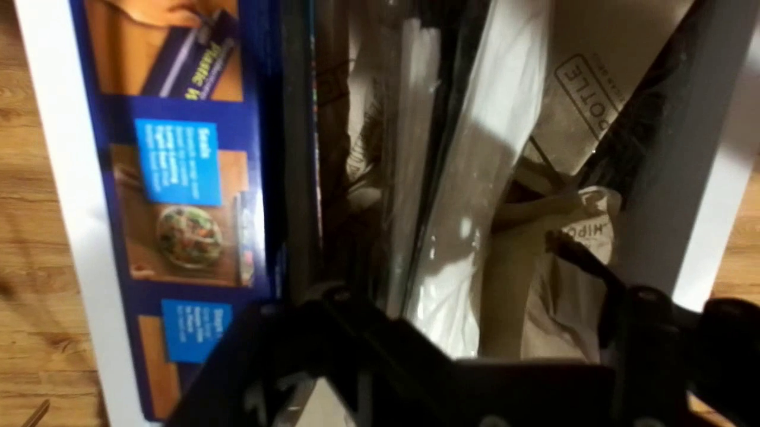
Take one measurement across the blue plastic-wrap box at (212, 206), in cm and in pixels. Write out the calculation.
Physical span ~ 5.8 cm
Opposite edges: (107, 210), (275, 205)
Apparent span = sqrt((275 - 107)**2 + (210 - 205)**2) = 168 px
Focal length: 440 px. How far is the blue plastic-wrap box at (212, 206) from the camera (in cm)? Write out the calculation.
Depth = focal length * physical span / apparent span = 440 * 5.8 / 168 = 15.2 cm
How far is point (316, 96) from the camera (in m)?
0.153
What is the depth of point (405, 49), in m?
0.140
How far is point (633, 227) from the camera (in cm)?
19.5
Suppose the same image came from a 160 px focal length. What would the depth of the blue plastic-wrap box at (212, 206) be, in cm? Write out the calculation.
Depth = focal length * physical span / apparent span = 160 * 5.8 / 168 = 5.5 cm
